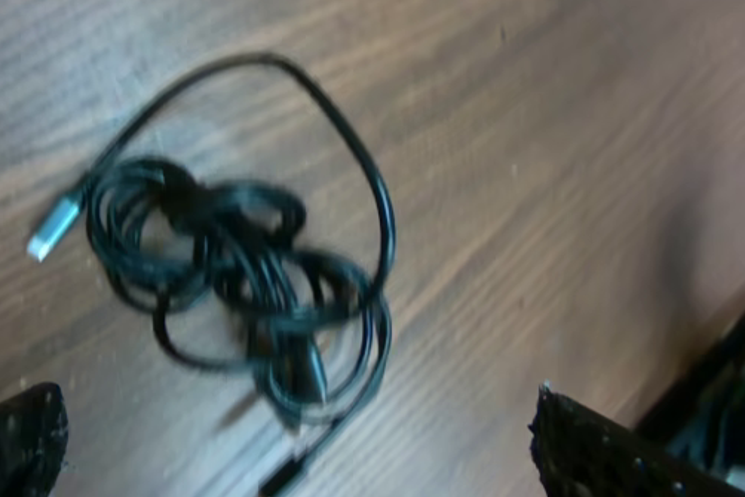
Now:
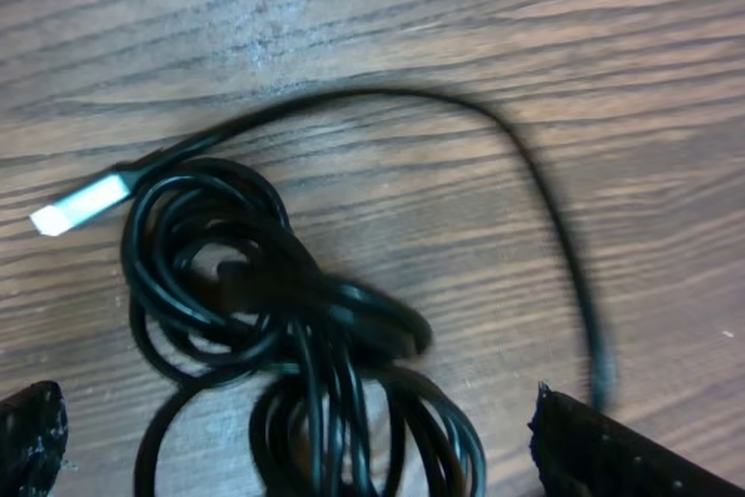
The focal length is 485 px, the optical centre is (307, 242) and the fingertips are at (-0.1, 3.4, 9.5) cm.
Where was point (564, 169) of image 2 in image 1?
[365, 94]
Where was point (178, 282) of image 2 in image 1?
[138, 251]
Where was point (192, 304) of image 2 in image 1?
[152, 261]
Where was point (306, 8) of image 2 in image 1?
[157, 42]
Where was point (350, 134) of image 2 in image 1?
[214, 113]
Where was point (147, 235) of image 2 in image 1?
[104, 227]
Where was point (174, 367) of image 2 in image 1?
[153, 311]
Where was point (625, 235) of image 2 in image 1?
[422, 123]
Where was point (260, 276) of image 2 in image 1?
[187, 203]
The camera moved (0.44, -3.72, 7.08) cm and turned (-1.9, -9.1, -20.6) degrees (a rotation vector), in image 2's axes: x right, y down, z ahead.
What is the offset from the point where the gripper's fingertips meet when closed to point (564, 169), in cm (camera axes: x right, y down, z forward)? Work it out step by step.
Same point in image 1: (365, 94)
Lens distortion: small
With the camera's turn undone = (365, 94) rotated by (1.9, 9.1, 20.6) degrees = (499, 116)
Disparity in x = 499 - 564 = -65 px
Pixels from centre = 499 - 307 = 192 px
Depth = (focal length × move right - pixels from centre × move ahead) / disparity = (485 × 0.44 - 192 × 7.08) / (-65) = (213.4 - 1359.36) / (-65) = -1145.96 / (-65) = 17.6 cm
Right of the camera = (x - centre x) × depth / focal length = (564 - 307) × 17.6 / 485 = 9.3 cm
Down from the camera = (y - centre y) × depth / focal length = (169 - 242) × 17.6 / 485 = -2.6 cm
Offset = (right, down, depth) - fingertips = (9.3, -2.6, 17.6) - (-0.1, 3.4, 9.5) = (9.4, -6.0, 8.1) cm
Between the fingers? no
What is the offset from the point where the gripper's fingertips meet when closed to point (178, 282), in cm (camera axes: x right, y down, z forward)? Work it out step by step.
Same point in image 1: (138, 251)
Lens distortion: small
With the camera's turn undone = (138, 251) rotated by (1.9, 9.1, 20.6) degrees = (229, 191)
Disparity in y = 191 - 282 = -91 px
Pixels from centre = 191 - 242 = -51 px
Depth = (focal length × move down - pixels from centre × move ahead) / disparity = (485 × (-3.72) - (-51) × 7.08) / (-91) = (-1804.2 - (-361.08)) / (-91) = -1443.12 / (-91) = 15.9 cm
Right of the camera = (x - centre x) × depth / focal length = (178 - 307) × 15.9 / 485 = -4.2 cm
Down from the camera = (y - centre y) × depth / focal length = (282 - 242) × 15.9 / 485 = 1.3 cm
Offset = (right, down, depth) - fingertips = (-4.2, 1.3, 15.9) - (-0.1, 3.4, 9.5) = (-4.1, -2.1, 6.4) cm
Between the fingers? no
